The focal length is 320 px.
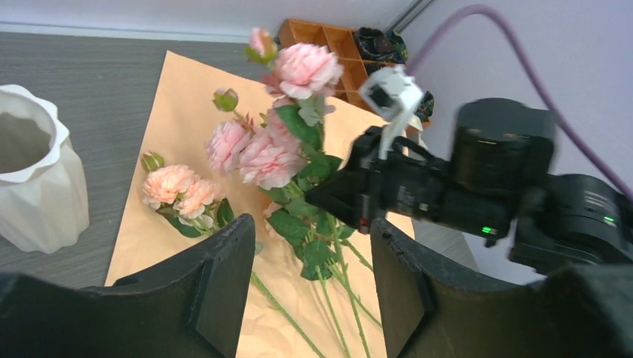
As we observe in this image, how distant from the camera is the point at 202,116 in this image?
1.770 ft

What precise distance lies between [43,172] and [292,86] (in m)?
0.198

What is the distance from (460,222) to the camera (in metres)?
0.280

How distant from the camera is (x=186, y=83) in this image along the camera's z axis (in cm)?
54.4

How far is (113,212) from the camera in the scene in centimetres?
42.5

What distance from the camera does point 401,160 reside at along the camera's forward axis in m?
0.302

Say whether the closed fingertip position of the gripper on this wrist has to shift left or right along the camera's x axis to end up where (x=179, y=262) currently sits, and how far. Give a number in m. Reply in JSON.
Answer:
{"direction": "left", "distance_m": 0.035}

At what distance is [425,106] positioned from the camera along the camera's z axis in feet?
2.540

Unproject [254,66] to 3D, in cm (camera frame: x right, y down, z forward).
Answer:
(-12.2, -22.7, 63.9)

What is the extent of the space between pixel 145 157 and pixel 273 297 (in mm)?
281

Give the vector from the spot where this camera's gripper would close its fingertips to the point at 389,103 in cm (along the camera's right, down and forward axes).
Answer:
(6.4, -8.4, 12.3)

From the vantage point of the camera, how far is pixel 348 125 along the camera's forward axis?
2.124 feet

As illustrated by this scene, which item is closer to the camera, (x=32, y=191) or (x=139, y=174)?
(x=32, y=191)

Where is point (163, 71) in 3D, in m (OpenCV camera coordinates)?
(-0.252, -0.181, 0.529)

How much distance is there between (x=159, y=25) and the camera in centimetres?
54.9

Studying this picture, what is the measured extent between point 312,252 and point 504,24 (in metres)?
0.621

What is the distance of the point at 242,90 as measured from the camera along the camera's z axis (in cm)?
59.0

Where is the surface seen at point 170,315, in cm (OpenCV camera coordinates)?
(-2.9, 2.7, 6.3)

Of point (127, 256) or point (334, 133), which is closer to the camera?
point (127, 256)

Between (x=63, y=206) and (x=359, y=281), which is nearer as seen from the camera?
(x=63, y=206)

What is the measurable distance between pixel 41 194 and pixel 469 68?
79.4 centimetres

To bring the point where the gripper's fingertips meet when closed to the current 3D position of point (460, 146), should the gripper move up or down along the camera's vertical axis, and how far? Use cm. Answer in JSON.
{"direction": "up", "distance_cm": 4.3}

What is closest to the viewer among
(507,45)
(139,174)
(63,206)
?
(63,206)

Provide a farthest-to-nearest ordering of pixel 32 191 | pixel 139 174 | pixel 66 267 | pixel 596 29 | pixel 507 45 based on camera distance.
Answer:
pixel 507 45
pixel 596 29
pixel 139 174
pixel 66 267
pixel 32 191

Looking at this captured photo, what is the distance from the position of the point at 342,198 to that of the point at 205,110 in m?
0.324

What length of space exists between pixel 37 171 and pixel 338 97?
1.839ft

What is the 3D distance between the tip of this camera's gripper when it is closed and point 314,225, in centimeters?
26.6
